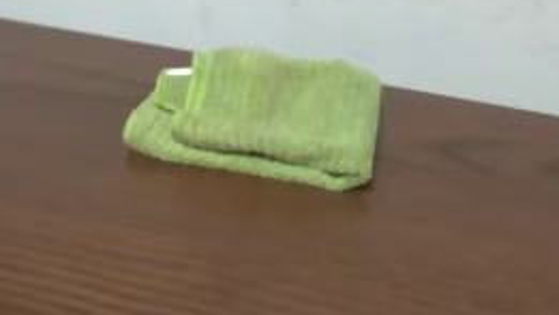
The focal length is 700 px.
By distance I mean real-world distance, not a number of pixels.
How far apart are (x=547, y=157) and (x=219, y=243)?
26.9 centimetres

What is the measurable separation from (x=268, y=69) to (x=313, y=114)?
5.3 centimetres

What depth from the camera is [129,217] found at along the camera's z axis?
430mm

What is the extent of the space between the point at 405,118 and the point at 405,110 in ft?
0.050

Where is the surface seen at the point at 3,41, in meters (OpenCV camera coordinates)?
(-0.238, -0.099, 0.661)

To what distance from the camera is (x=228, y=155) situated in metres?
0.481

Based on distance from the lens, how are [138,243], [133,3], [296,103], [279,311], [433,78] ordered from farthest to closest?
[133,3] → [433,78] → [296,103] → [138,243] → [279,311]

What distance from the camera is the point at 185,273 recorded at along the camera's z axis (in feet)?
1.266

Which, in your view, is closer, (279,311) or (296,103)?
(279,311)

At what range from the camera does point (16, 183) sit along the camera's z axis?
1.507 feet

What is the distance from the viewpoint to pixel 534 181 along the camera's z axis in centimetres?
48.8

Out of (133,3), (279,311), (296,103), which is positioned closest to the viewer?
(279,311)

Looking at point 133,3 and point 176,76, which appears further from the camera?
point 133,3

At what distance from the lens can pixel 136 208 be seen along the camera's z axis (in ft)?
1.435

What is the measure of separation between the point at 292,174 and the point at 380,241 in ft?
0.268

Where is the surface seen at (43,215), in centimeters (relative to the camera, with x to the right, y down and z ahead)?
(-13.5, 3.5, 42.9)

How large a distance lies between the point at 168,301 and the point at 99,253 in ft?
0.186

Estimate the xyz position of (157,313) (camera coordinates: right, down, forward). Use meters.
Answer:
(-0.060, 0.079, 0.356)

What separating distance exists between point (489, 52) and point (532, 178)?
0.501ft

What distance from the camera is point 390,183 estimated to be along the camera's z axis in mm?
478

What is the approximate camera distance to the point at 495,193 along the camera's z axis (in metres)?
0.468

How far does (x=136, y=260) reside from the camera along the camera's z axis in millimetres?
394

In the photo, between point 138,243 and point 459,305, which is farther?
point 138,243
